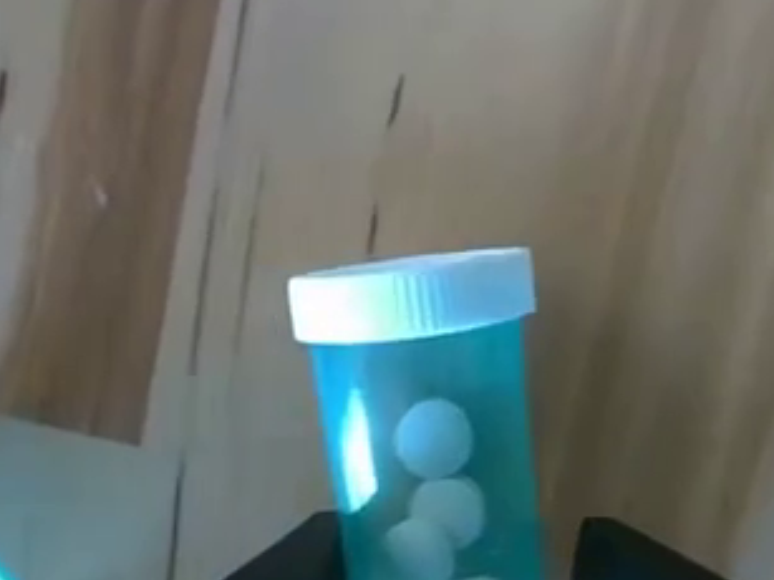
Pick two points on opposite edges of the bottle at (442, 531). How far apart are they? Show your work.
Actual span ≈ 2.3 cm
Endpoints: (344, 541), (538, 523)
Apparent span = sqrt((538 - 344)^2 + (541 - 523)^2) = 195 px
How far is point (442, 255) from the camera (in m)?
0.094
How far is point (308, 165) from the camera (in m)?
0.102
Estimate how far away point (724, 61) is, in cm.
9.8
